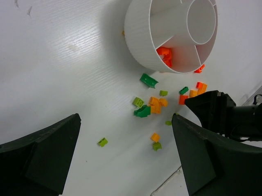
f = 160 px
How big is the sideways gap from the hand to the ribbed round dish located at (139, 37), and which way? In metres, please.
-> Right 0.018 metres.
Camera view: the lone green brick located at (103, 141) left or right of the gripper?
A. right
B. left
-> B. left
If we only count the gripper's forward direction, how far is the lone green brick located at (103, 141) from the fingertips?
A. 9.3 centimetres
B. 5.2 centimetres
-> B. 5.2 centimetres
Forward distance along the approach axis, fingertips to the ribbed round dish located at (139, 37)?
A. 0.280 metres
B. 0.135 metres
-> B. 0.135 metres
